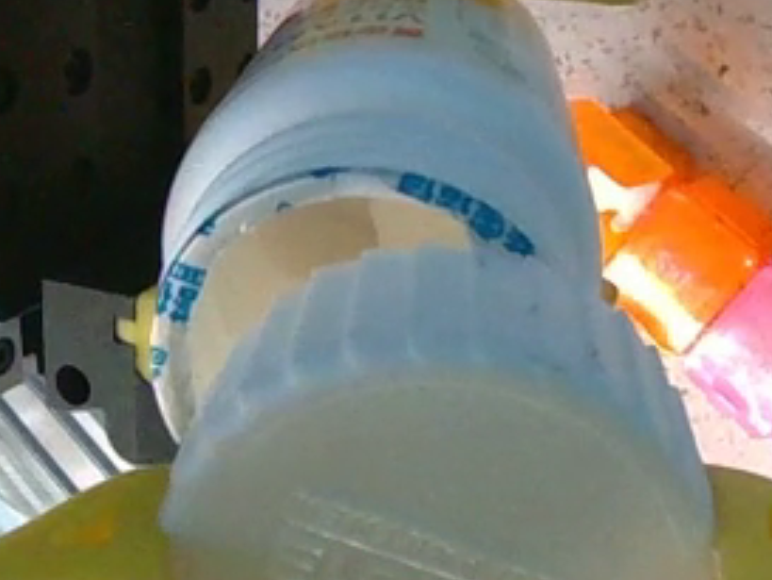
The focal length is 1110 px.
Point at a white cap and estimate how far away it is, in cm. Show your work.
Location: (439, 502)
Endpoints: (165, 519), (711, 519)
Size in pixels = 711 - 165 = 546 px
Physical size ≈ 3.8 cm
Distance = focal length * physical size / size in pixels = 1110 * 3.8 / 546 = 7.7 cm
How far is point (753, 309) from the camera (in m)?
0.267
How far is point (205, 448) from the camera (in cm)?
7.6
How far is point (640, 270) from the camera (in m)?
0.280
